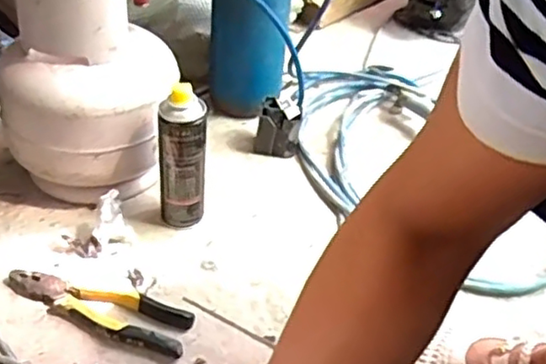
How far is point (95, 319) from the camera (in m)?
0.658
